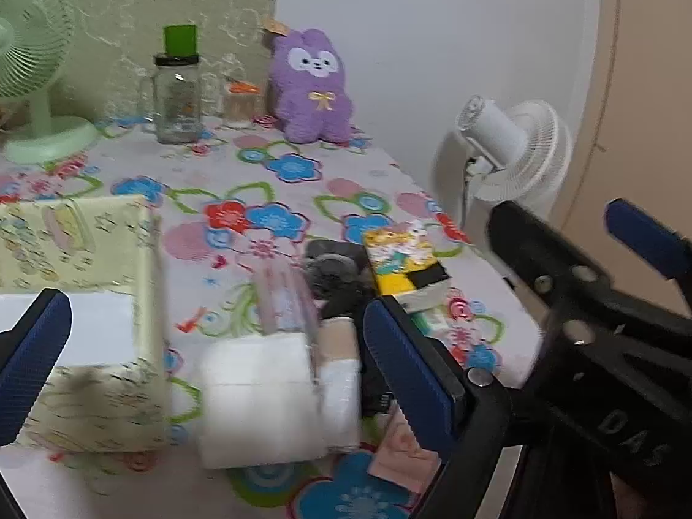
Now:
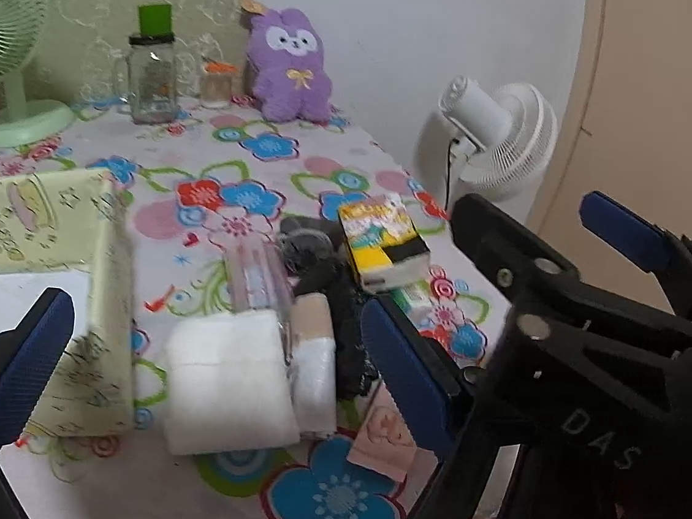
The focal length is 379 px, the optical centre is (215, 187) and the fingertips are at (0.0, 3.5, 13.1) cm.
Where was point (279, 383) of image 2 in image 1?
[306, 402]
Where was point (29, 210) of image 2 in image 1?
[64, 233]
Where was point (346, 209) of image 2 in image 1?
[370, 236]
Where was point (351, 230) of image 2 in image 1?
[375, 256]
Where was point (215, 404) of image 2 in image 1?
[246, 422]
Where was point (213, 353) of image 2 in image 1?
[245, 374]
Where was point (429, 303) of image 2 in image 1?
[447, 325]
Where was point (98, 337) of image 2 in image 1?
[147, 362]
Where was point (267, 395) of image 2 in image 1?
[295, 412]
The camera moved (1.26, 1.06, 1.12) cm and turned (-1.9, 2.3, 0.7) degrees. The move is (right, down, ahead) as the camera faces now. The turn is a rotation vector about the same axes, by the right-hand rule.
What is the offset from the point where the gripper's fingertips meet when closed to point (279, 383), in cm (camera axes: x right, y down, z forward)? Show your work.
Match in image 1: (306, 402)
Lens distortion: too large to triangulate
Estimated depth: about 18.9 cm
Right of the camera: about 3.6 cm
Down from the camera: about 11.0 cm
Offset = (right, down, depth) - fingertips = (3.6, 11.0, 18.9) - (0.0, 3.5, 13.1) = (3.6, 7.5, 5.8) cm
Between the fingers? no
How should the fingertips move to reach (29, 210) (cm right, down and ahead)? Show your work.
Match in image 1: (64, 233)
Lens distortion: too large to triangulate
Estimated depth: about 25.5 cm
Right of the camera: about -13.8 cm
Down from the camera: about 1.7 cm
Offset = (right, down, depth) - fingertips = (-13.8, 1.7, 25.5) - (0.0, 3.5, 13.1) = (-13.8, -1.8, 12.4) cm
Between the fingers? no
